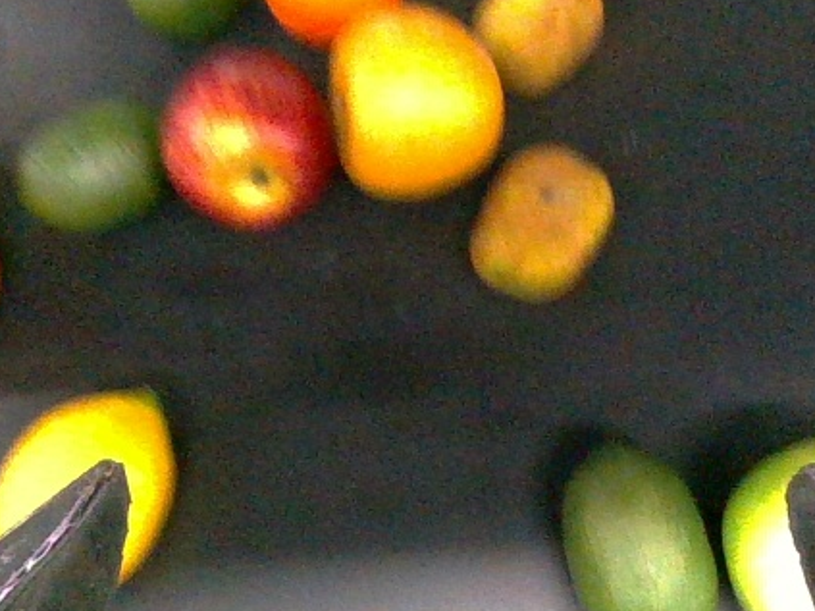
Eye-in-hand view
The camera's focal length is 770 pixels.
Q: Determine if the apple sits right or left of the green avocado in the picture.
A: left
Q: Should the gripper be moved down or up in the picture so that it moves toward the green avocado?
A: down
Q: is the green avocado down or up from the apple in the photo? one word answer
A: down
